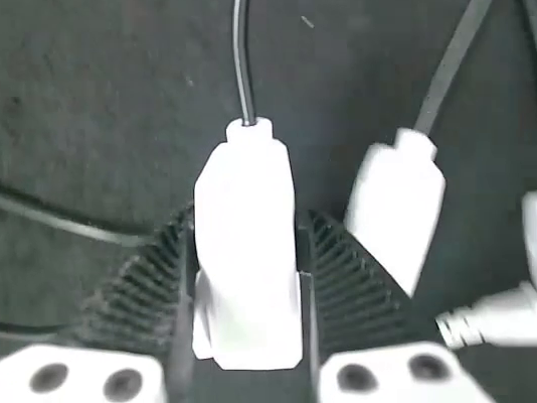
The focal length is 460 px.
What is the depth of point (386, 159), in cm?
14.9
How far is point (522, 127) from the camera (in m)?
0.165
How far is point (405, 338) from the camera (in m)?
0.085
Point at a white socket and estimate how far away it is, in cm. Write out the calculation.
Pixel: (244, 181)
Edge pixels: (247, 126), (247, 369)
Size in pixels = 369 - 126 = 243 px
Actual size ≈ 6.5 cm
Distance from the camera = focal length × actual size / size in pixels = 460 × 6.5 / 243 = 12.3 cm
